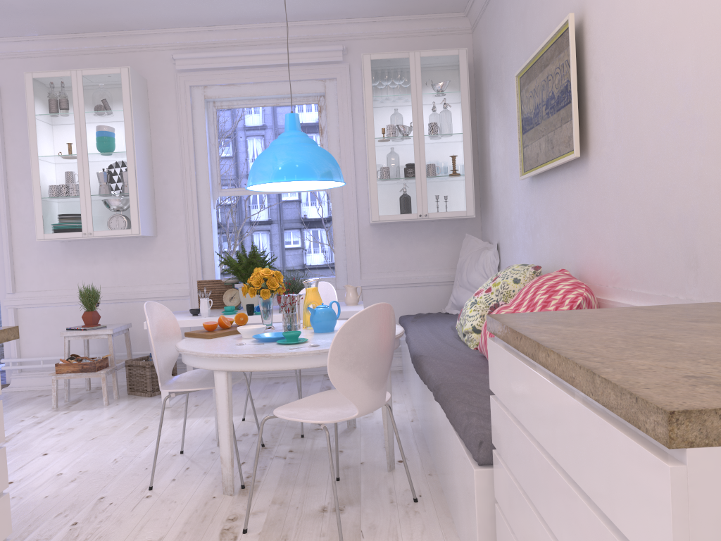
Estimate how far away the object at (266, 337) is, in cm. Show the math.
Opposite edges: (253, 338), (283, 336)
Real size ≈ 14.5 cm
Size in the image = √((283 - 253)² + (338 - 336)²) = 30 px
Focal length ≈ 620 px
Distance from the camera = focal length × real size / size in the image = 620 × 14.5 / 30 = 299.7 cm
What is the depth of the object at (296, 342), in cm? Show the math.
Opposite edges: (276, 341), (308, 340)
Real size ≈ 14.6 cm
Size in the image = √((308 - 276)² + (341 - 340)²) = 32 px
Distance from the camera = focal length × real size / size in the image = 620 × 14.6 / 32 = 282.9 cm
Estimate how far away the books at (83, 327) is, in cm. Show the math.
Opposite edges: (66, 329), (106, 326)
Real size ≈ 31.6 cm
Size in the image = √((106 - 66)² + (329 - 326)²) = 40 px
Distance from the camera = focal length × real size / size in the image = 620 × 31.6 / 40 = 489.8 cm
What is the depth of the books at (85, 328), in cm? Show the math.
Opposite edges: (65, 329), (106, 327)
Real size ≈ 31.5 cm
Size in the image = √((106 - 65)² + (329 - 327)²) = 41 px
Distance from the camera = focal length × real size / size in the image = 620 × 31.5 / 41 = 476.3 cm
